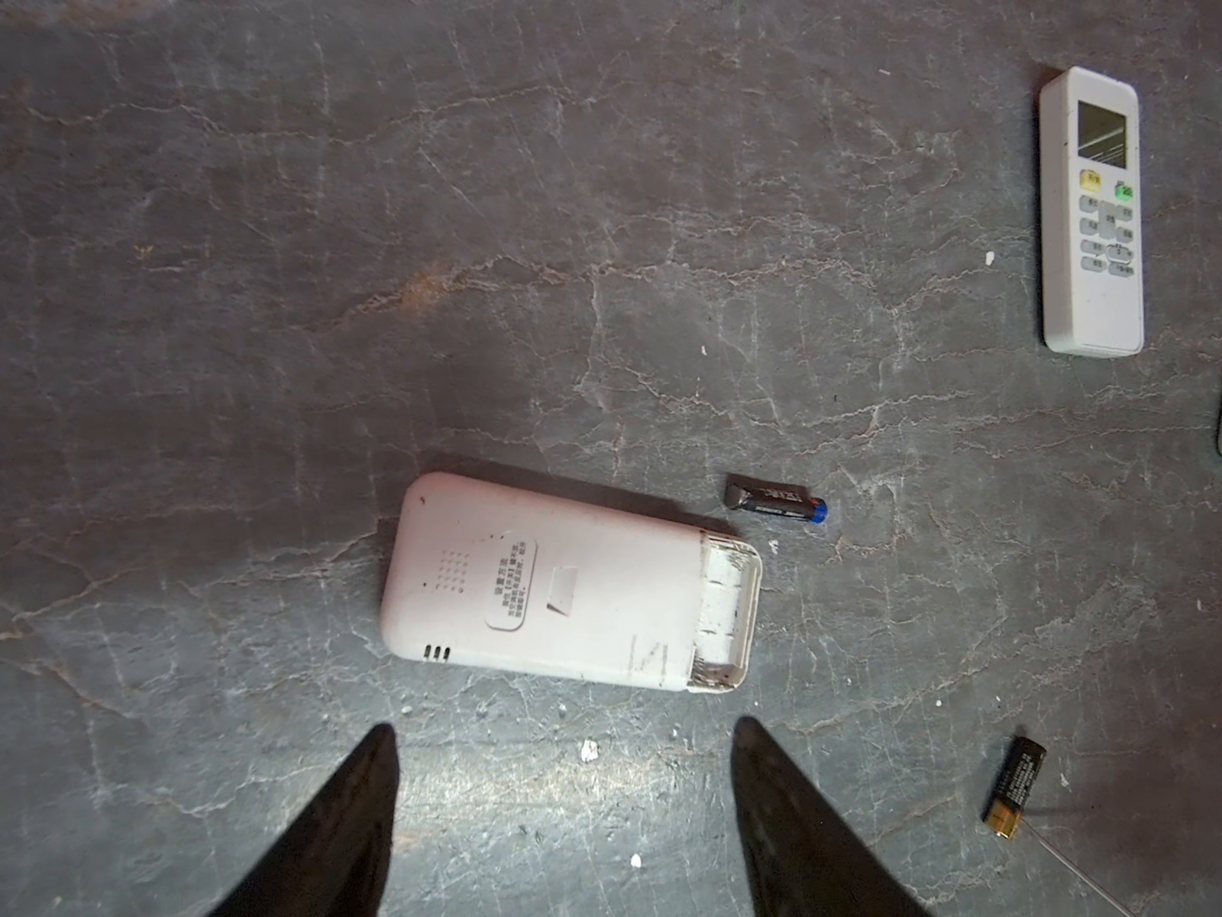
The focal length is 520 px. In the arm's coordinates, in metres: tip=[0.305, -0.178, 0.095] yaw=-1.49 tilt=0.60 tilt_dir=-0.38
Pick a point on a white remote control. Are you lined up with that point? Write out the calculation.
White remote control: pixel (1087, 106)
Going straight down, the gripper lands at: (494, 644)
Error right in the image ≈ 0.294 m
Error up in the image ≈ 0.223 m
Image right, in the arm's axes = (cos(yaw), sin(yaw)) = (cos(-1.49), sin(-1.49)) = (0.081, -0.997)
Image up, in the arm's axes = (-sin(yaw), cos(yaw)) = (0.997, 0.081)
Move = error right × image right + error up × image up = 0.294 × (0.081, -0.997) + 0.223 × (0.997, 0.081) = (0.246, -0.275) m
New position = tip + move = (0.305, -0.178) + (0.246, -0.275) = (0.551, -0.453) m
Distance to move = √(0.246² + (-0.275)²) = 0.369 m
Lined up (within 0.02 m)? 0.369 ≥ 0.02, so no
